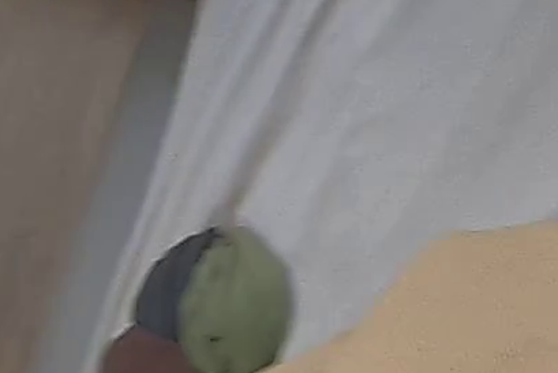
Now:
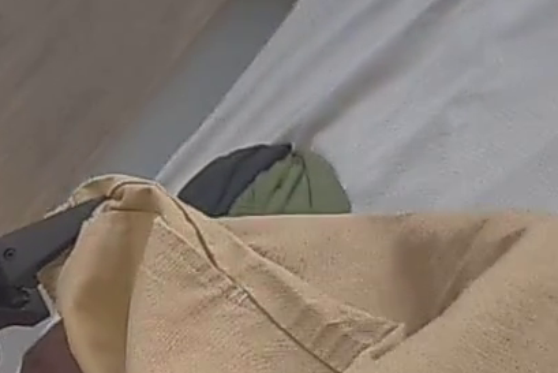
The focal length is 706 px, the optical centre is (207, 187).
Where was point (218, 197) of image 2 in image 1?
[169, 299]
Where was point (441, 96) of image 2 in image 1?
[334, 133]
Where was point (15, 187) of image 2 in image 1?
out of view
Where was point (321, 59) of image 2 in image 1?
[219, 130]
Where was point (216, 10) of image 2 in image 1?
[111, 113]
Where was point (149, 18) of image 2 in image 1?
[51, 144]
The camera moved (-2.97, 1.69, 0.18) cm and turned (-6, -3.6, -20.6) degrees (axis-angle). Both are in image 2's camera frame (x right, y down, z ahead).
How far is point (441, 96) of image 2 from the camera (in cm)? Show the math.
Match in image 1: (334, 133)
Lens distortion: too large to triangulate
Estimated depth: about 51.0 cm
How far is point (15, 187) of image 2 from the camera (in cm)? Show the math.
Match in image 1: out of view, so can't triangulate
Estimated depth: about 103.6 cm
